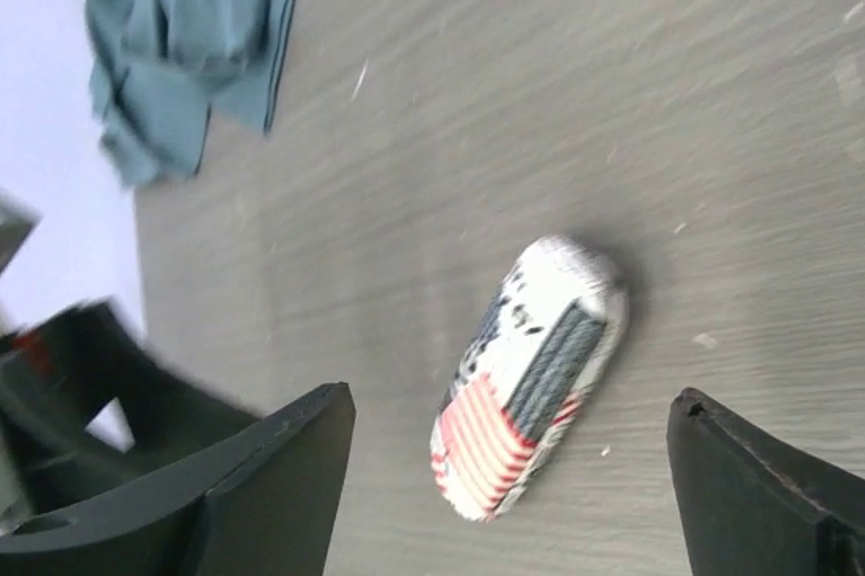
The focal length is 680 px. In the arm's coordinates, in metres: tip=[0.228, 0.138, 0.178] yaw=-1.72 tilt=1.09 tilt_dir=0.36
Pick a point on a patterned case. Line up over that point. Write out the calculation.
Patterned case: at (551, 327)
Going straight down, the gripper lands at: (785, 370)
Gap right in the image ≈ -0.087 m
Gap up in the image ≈ 0.017 m
Image right, in the arm's axes = (cos(yaw), sin(yaw)) = (cos(-1.72), sin(-1.72)) = (-0.149, -0.989)
Image up, in the arm's axes = (-sin(yaw), cos(yaw)) = (0.989, -0.149)
Move = gap right × image right + gap up × image up = -0.087 × (-0.149, -0.989) + 0.017 × (0.989, -0.149) = (0.030, 0.084) m
New position = tip + move = (0.228, 0.138) + (0.030, 0.084) = (0.258, 0.222) m
Length of the move = √(0.030² + 0.084²) = 0.089 m
Already lined up (within 0.02 m)? 0.089 ≥ 0.02, so no
